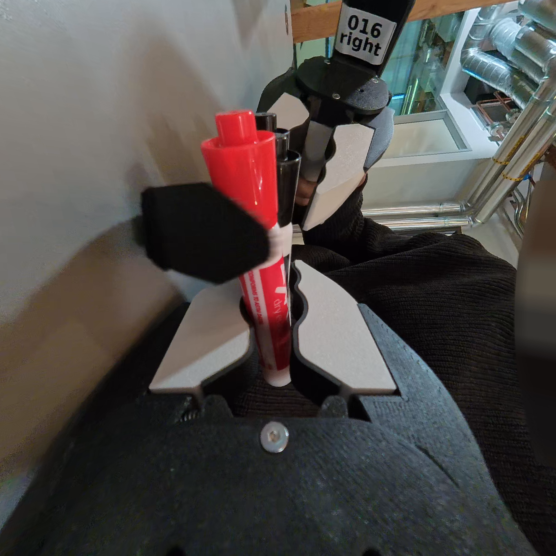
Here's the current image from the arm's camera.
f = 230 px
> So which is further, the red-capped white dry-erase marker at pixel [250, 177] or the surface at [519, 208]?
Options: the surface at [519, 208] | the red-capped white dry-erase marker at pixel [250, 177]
the surface at [519, 208]
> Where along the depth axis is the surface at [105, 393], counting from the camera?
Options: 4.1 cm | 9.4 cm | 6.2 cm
6.2 cm
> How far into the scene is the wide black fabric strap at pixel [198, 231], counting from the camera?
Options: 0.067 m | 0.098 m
0.067 m
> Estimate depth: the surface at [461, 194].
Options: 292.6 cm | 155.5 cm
292.6 cm
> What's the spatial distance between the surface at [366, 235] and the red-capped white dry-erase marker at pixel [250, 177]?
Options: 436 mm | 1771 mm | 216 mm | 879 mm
436 mm
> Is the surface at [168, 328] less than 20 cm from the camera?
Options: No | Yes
Yes
